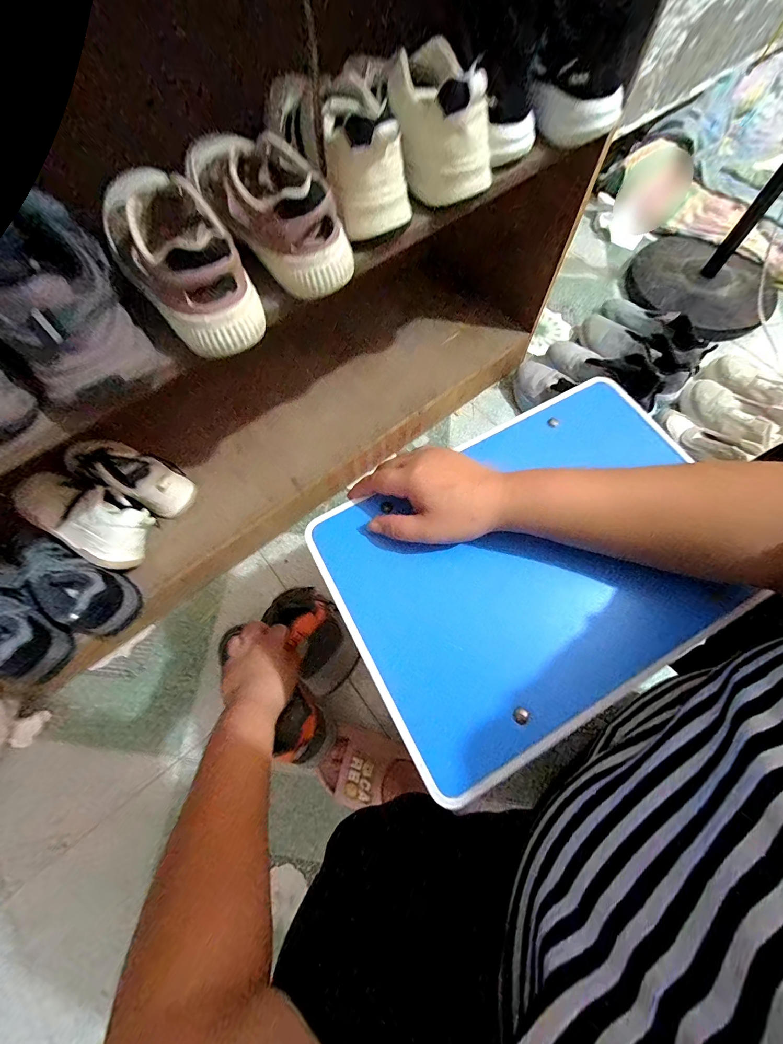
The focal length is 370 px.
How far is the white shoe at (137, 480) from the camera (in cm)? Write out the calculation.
Edges: (70, 445), (190, 506)
Actual size across the line of sight ≈ 24.6 cm
Apparent size = √((190 - 70)² + (506 - 445)²) = 135 px
Distance = focal length × actual size / apparent size = 370 × 24.6 / 135 = 67.4 cm
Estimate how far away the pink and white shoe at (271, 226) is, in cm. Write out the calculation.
Edges: (211, 134), (337, 292)
Actual size across the line of sight ≈ 20.7 cm
Apparent size = √((337 - 211)² + (292 - 134)²) = 202 px
Distance = focal length × actual size / apparent size = 370 × 20.7 / 202 = 37.9 cm
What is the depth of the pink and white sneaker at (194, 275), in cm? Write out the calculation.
Edges: (117, 176), (247, 349)
Actual size across the line of sight ≈ 20.9 cm
Apparent size = √((247 - 117)² + (349 - 176)²) = 216 px
Distance = focal length × actual size / apparent size = 370 × 20.9 / 216 = 35.8 cm
